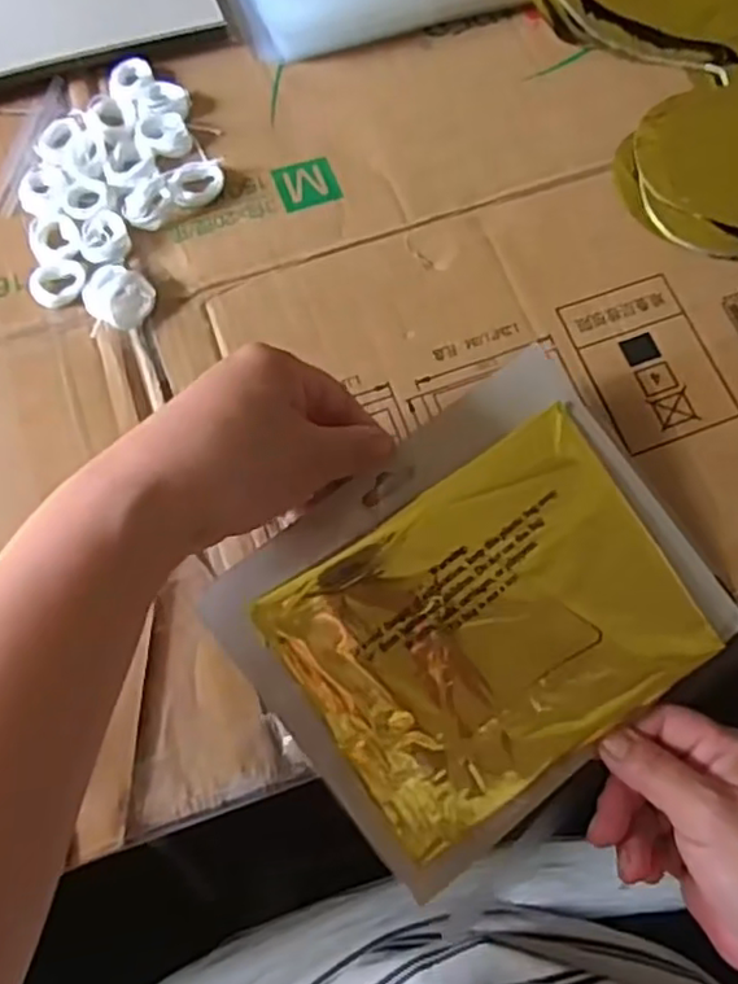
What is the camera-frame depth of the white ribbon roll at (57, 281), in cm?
40.9
